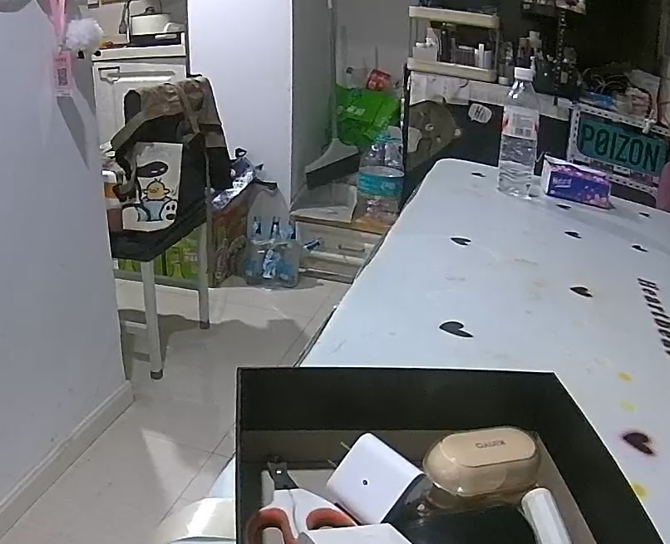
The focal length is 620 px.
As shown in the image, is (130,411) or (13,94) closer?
(13,94)

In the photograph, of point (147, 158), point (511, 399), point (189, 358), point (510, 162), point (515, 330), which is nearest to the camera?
point (511, 399)

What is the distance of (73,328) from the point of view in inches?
51.92

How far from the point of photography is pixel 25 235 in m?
1.133

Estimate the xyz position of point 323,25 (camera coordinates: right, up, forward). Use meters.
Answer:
(-0.009, 1.002, 2.370)

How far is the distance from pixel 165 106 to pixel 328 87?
1.128 metres

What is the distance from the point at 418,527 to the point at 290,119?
6.937 feet

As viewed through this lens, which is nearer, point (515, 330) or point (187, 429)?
point (515, 330)

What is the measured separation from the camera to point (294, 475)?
0.351m

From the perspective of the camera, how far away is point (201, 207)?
1712mm

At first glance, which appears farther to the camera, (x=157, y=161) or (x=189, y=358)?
(x=189, y=358)

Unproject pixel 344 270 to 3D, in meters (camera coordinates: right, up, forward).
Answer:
(0.037, 0.007, 2.411)

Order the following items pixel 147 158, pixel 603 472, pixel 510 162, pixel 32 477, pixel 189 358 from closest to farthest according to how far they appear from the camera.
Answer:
pixel 603 472 < pixel 510 162 < pixel 32 477 < pixel 147 158 < pixel 189 358

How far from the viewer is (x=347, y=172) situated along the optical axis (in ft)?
8.094

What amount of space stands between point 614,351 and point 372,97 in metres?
2.089

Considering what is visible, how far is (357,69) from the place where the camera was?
101.46 inches

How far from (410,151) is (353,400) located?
6.641 feet

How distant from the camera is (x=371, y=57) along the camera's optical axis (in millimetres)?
2557

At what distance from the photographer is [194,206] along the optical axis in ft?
5.418

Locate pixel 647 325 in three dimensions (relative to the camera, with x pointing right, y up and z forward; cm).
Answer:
(34.6, -3.8, 62.4)

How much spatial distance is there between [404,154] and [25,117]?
1477 mm

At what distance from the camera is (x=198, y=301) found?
2099mm

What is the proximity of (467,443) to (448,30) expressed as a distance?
2124 mm
